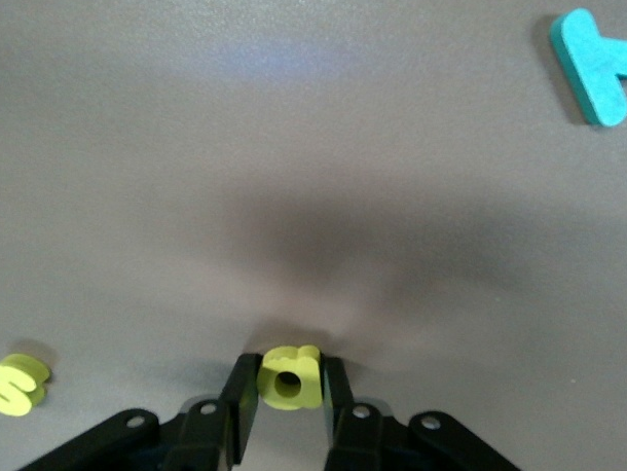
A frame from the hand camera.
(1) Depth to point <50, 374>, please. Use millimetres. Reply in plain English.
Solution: Point <50, 374> is at a depth of 165mm.
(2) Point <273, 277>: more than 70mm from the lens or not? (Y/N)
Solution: Y
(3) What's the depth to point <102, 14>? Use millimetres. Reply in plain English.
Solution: Looking through the camera, point <102, 14> is about 122mm away.
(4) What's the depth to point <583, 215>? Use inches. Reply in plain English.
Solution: The camera sees point <583, 215> at a depth of 5.2in.
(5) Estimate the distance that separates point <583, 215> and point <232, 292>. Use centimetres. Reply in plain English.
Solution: The real-world distance between point <583, 215> and point <232, 292> is approximately 12.6cm.
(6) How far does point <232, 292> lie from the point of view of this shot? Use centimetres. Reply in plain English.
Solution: The depth of point <232, 292> is 14.9cm.
